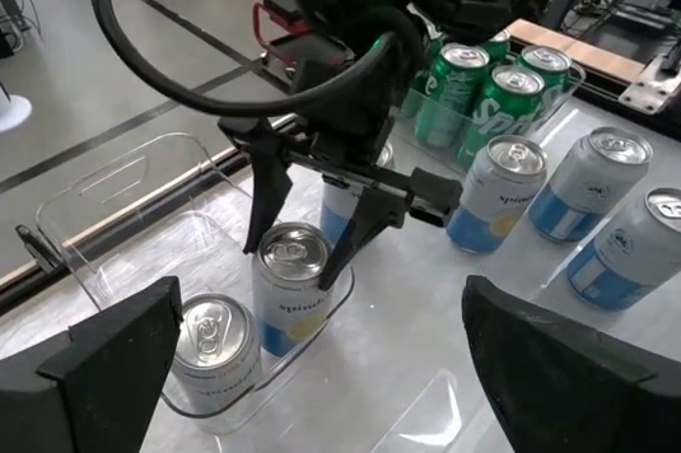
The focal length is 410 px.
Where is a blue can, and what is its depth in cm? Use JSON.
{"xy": [292, 290], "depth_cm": 29.4}
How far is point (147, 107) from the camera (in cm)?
213.4
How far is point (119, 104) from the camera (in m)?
2.15
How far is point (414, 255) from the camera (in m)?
0.47
